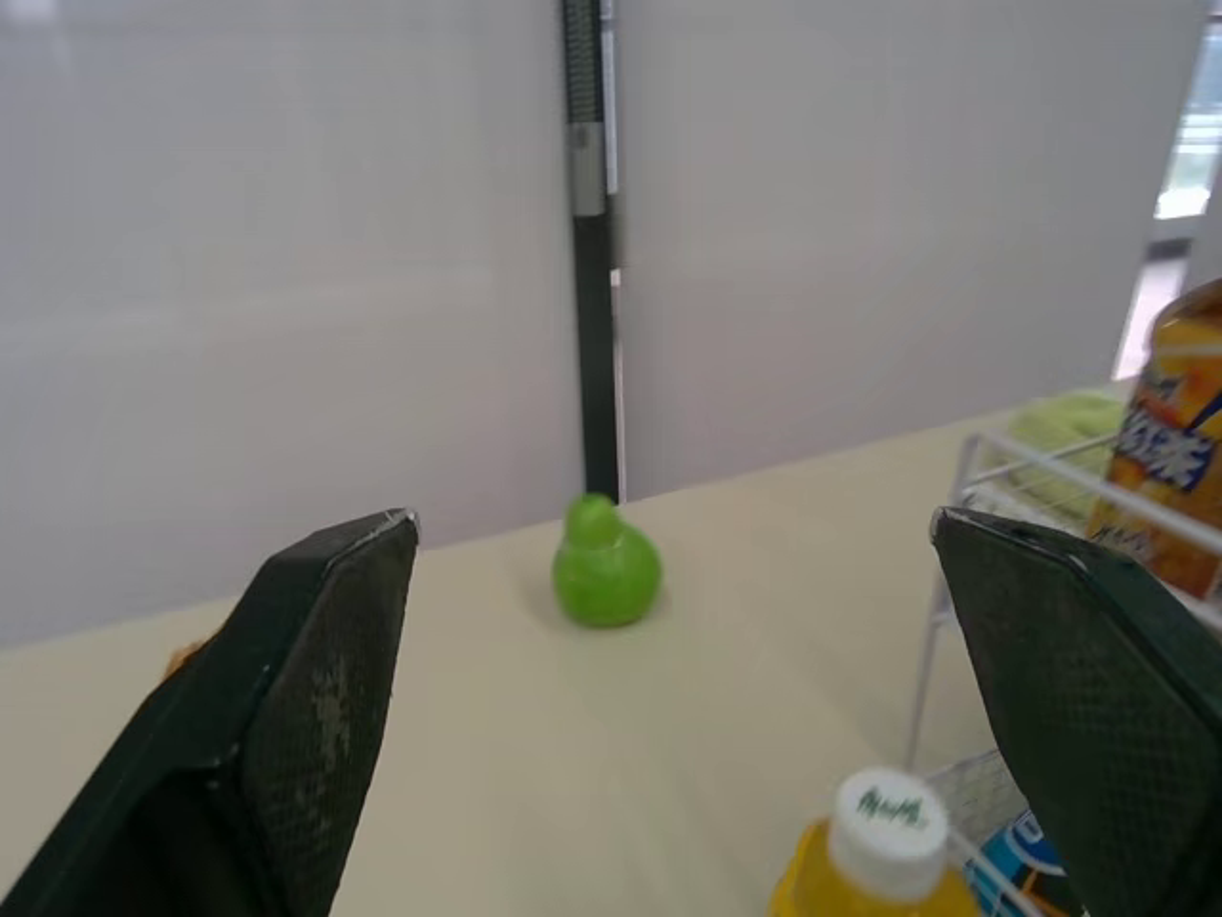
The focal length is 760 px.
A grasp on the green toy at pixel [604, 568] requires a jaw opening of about 7 cm.
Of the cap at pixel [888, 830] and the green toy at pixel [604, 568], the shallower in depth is the cap.
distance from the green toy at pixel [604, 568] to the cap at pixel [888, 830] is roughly 31 cm
